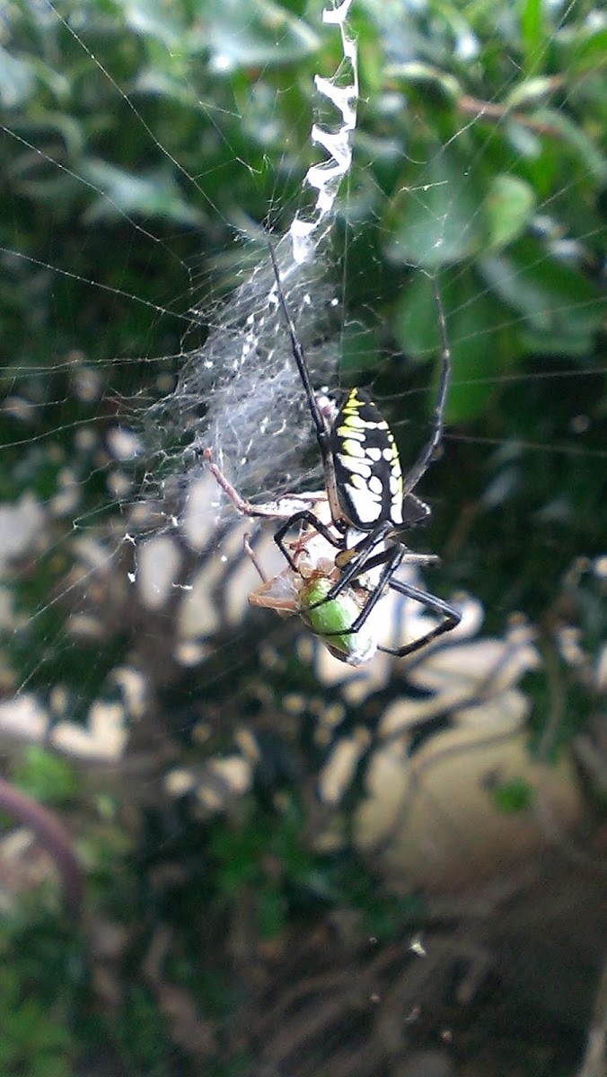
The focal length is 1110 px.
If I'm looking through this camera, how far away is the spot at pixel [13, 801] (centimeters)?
22.8 cm
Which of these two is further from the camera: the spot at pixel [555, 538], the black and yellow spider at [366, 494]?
the spot at pixel [555, 538]
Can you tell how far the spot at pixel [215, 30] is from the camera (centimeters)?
14.2 cm
